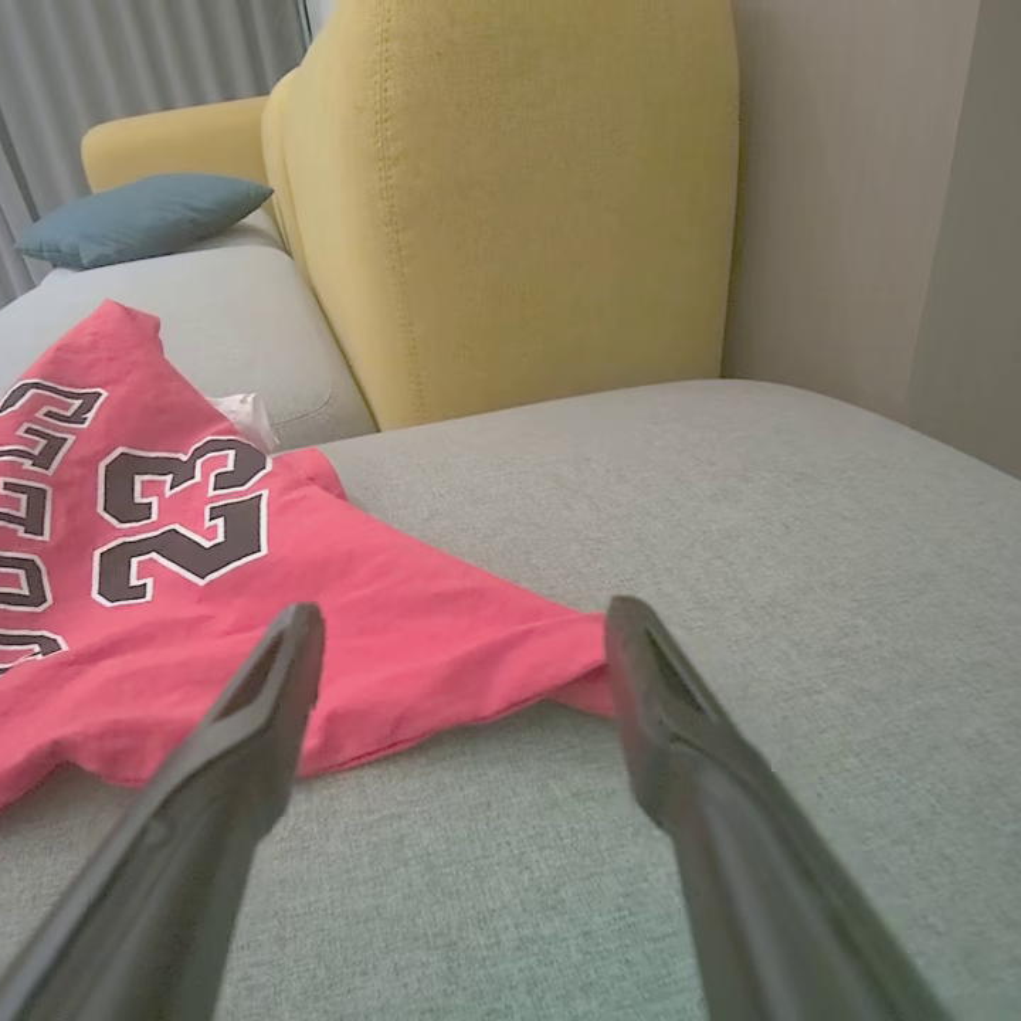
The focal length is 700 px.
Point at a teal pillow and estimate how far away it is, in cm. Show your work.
Position in the image: (148, 217)
Edge pixels: (27, 254), (261, 184)
Size in the image = sqrt((261 - 27)**2 + (254 - 184)**2) = 244 px
Real size ~ 57.6 cm
Distance = focal length * real size / size in the image = 700 * 57.6 / 244 = 165.2 cm
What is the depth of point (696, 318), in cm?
59.5
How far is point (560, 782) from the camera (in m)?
0.20
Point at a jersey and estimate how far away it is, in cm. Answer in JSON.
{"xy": [21, 635], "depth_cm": 26.7}
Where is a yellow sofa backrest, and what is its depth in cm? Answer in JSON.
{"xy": [501, 132], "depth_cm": 48.5}
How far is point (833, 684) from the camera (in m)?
0.22
